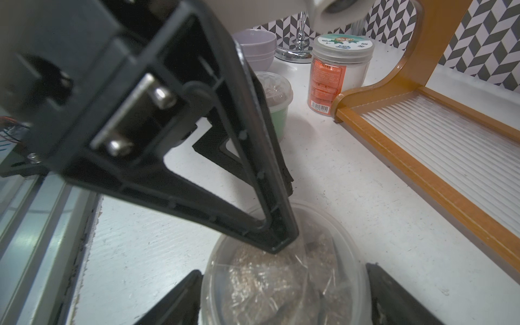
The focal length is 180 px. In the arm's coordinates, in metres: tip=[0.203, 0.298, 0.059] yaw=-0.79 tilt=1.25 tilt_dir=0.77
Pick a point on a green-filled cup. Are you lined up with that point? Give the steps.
Green-filled cup: at (276, 107)
Spot straight below the gripper: (278, 273)
Error right in the picture: about 0.002 m
Error up in the picture: about 0.154 m
Picture right, in the arm's axes = (cos(yaw), sin(yaw)) = (cos(-0.79), sin(-0.79)) = (0.704, -0.710)
Picture up, in the arm's axes = (-sin(yaw), cos(yaw)) = (0.710, 0.704)
Move = error right * picture right + error up * picture up = 0.002 * (0.704, -0.710) + 0.154 * (0.710, 0.704) = (0.111, 0.107) m
Goal = tip + move = (0.203, 0.298) + (0.111, 0.107) = (0.314, 0.405) m
Distance to move = sqrt(0.111^2 + 0.107^2) = 0.154 m
Lined up (within 0.02 m)? 0.154 >= 0.02, so no
